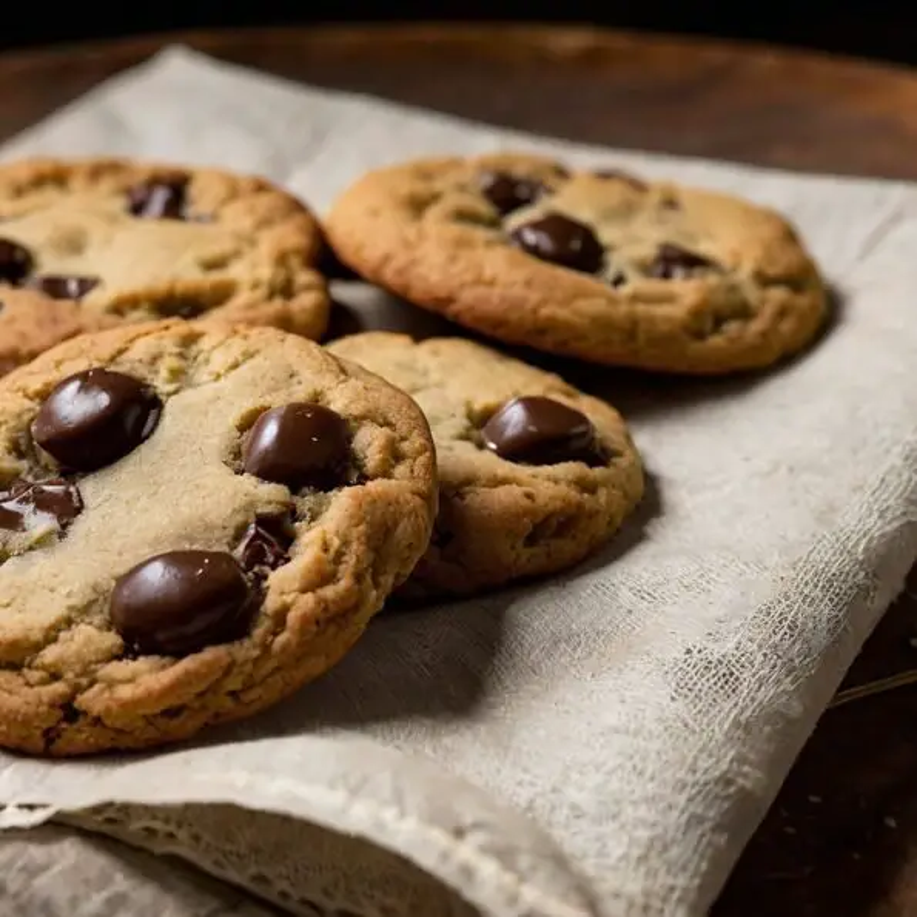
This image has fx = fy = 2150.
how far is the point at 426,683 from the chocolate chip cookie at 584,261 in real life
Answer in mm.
97 mm.
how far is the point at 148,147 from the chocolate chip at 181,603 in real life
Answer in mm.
201 mm.
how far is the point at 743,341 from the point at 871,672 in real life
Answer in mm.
67 mm.
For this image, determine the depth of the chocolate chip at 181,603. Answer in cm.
27 cm.
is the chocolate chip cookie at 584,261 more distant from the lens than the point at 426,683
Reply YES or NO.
YES.
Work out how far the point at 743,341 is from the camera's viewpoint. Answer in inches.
14 in.
